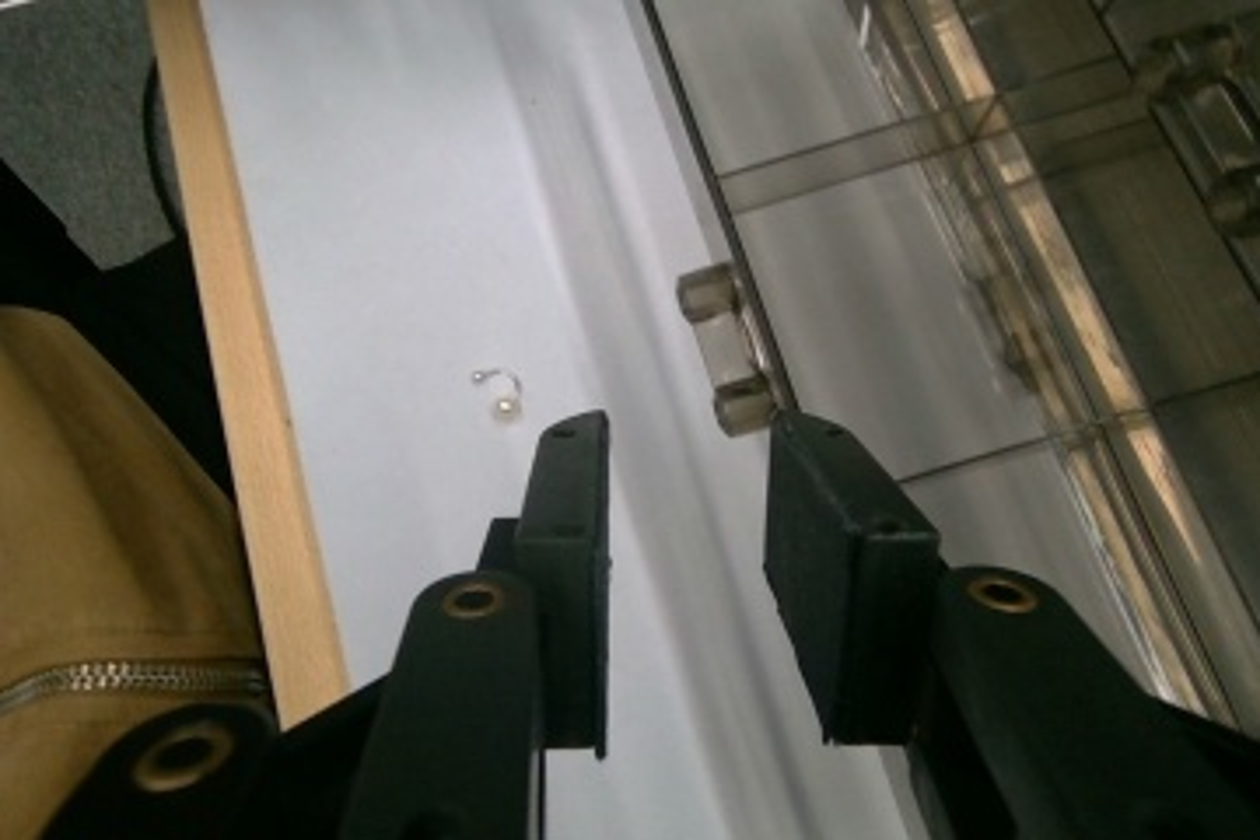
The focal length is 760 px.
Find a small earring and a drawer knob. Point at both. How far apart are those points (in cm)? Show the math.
Small earring: at (502, 404), depth ≈ 19.7 cm
Drawer knob: at (722, 348), depth ≈ 15.2 cm
Offset in the image plane ≈ 5.2 cm
Depth offset = 19.7 - 15.2 = 4.5 cm
Total distance = √(offset in the image plane² + depth offset²) = √(5.2² + 4.5²) = 6.9 cm
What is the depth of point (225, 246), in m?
0.23
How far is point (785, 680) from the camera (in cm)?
18.1
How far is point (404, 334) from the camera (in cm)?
20.4
